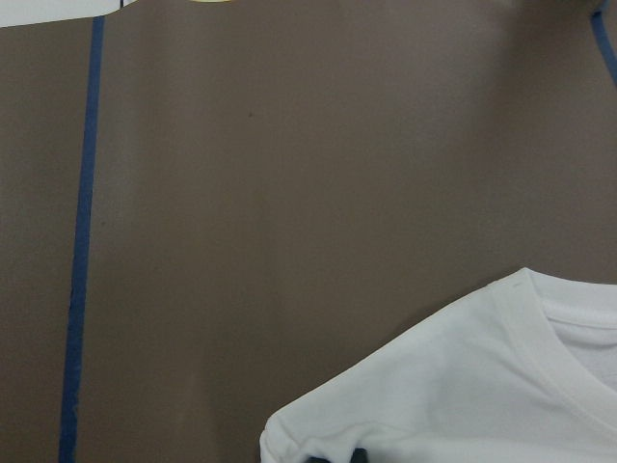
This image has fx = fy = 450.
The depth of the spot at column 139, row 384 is 267 millimetres.
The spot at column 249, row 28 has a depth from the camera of 364 millimetres.
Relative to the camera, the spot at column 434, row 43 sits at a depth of 353 millimetres.
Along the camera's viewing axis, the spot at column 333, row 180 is 312 millimetres out.
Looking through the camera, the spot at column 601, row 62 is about 341 millimetres away.
